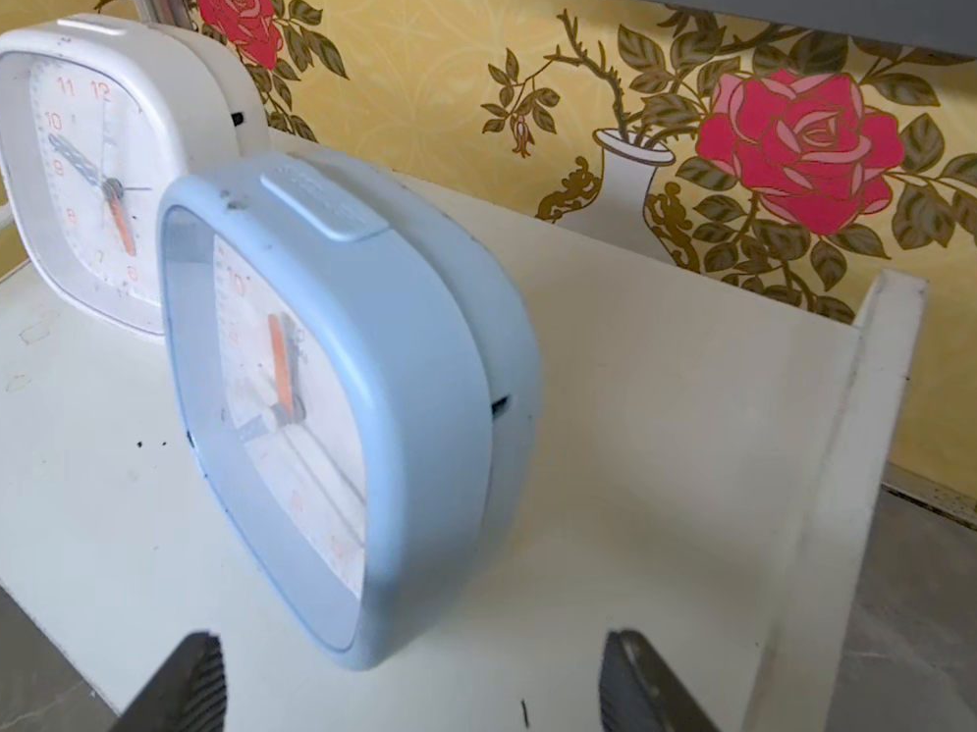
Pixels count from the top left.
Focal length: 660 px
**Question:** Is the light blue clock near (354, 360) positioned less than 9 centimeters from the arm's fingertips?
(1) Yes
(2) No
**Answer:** (1) Yes

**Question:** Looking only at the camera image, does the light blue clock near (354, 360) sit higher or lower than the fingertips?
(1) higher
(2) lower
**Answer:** (1) higher

